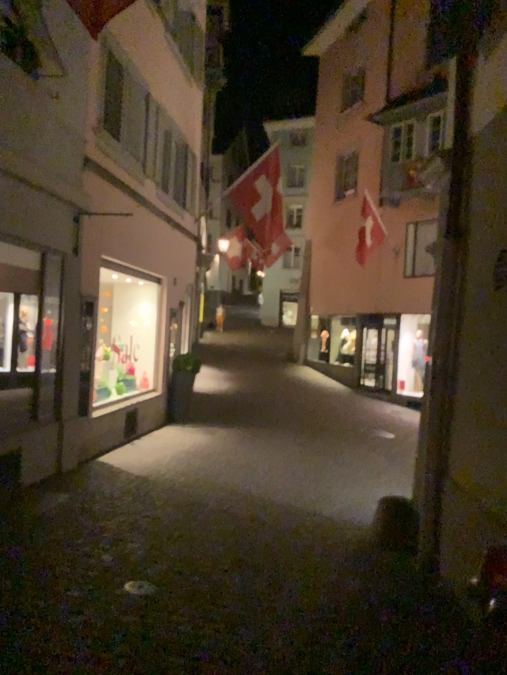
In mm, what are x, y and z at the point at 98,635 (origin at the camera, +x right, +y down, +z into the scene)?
(-809, 1599, 2893)

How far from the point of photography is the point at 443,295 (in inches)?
174

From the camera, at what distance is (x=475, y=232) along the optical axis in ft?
13.8

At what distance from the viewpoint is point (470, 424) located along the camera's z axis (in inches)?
156

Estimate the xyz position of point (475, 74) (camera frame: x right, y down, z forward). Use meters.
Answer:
(1.69, -1.94, 4.19)

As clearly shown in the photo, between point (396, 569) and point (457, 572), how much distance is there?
0.66 meters

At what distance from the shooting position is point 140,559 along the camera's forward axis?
401cm

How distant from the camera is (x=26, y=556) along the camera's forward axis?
3.81 metres

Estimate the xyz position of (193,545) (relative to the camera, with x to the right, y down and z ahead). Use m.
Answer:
(-0.48, 1.73, 4.43)

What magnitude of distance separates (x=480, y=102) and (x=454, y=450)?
2.61 m

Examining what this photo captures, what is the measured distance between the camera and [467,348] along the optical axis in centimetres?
415

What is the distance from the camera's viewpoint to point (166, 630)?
9.97ft

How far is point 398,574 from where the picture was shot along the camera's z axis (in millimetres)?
4023

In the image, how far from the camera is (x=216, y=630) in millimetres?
3080
